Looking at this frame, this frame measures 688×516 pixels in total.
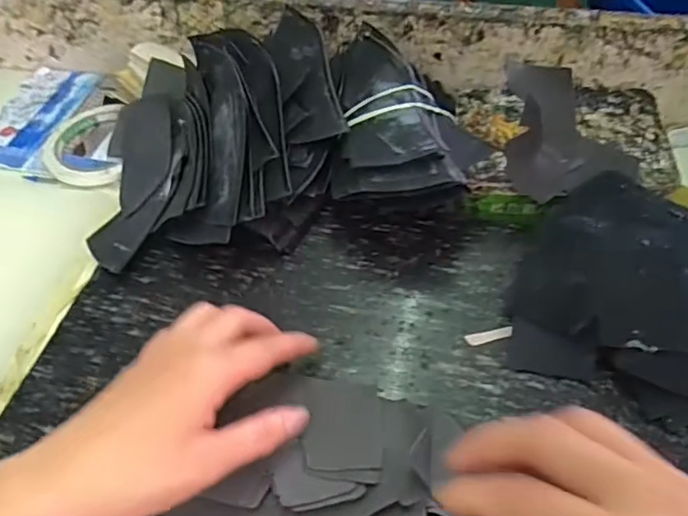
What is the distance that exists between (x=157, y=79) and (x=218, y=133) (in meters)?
0.13

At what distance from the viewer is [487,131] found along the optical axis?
1.401ft

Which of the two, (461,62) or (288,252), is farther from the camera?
(461,62)

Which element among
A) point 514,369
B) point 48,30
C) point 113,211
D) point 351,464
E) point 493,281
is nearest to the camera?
point 351,464

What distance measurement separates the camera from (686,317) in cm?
31.0

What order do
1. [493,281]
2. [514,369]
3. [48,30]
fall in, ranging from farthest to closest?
[48,30] → [493,281] → [514,369]

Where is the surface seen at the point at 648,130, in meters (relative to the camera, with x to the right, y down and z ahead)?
(0.219, -0.092, 0.406)

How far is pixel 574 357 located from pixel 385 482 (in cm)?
13.3

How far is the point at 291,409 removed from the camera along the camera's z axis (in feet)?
0.95

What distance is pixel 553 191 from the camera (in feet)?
1.26

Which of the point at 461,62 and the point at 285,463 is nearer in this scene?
the point at 285,463

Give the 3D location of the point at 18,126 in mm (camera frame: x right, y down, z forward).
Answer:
(-311, -126, 541)

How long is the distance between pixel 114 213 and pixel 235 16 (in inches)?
7.83

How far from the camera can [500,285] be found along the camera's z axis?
0.37 metres

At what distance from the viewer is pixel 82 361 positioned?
36.2 centimetres

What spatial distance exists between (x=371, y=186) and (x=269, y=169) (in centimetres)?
7.5

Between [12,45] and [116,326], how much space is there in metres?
0.38

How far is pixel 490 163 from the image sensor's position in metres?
0.41

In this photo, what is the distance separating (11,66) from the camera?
61.1 cm

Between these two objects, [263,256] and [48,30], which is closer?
[263,256]

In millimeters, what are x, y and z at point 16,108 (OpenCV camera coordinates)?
(-323, -147, 558)

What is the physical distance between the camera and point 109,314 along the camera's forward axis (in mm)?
382
